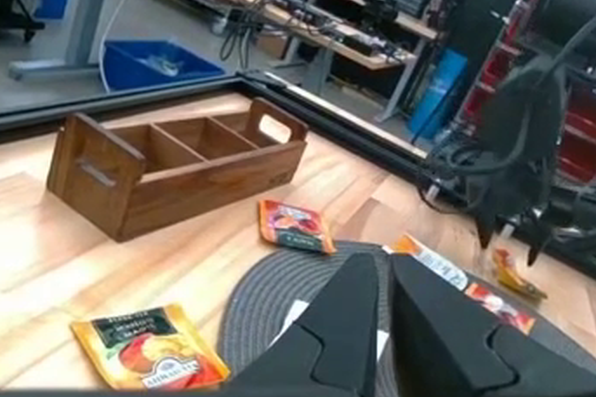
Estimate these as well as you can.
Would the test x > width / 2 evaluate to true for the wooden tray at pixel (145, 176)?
no
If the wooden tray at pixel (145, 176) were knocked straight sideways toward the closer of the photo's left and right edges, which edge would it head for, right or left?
left
